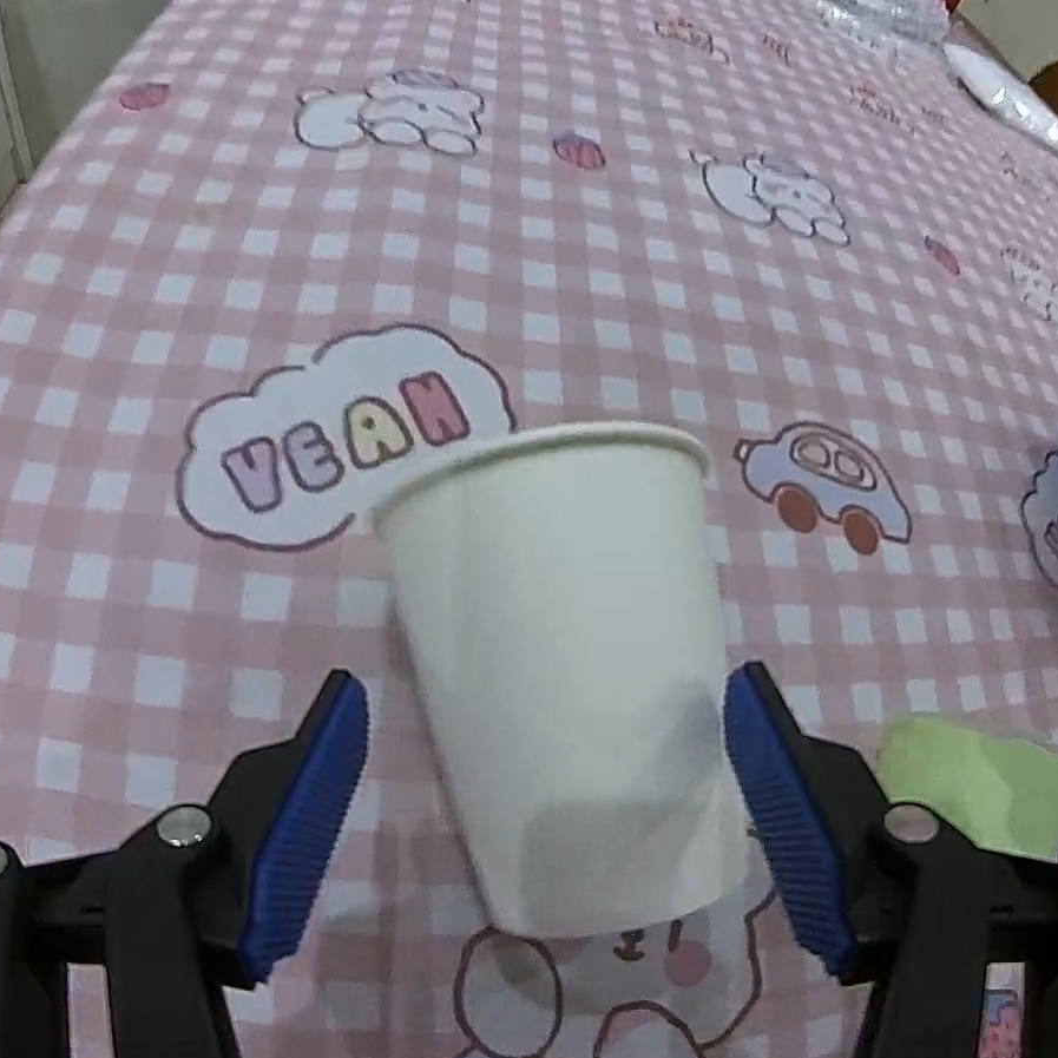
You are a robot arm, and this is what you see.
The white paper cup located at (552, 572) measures 56 millimetres across.
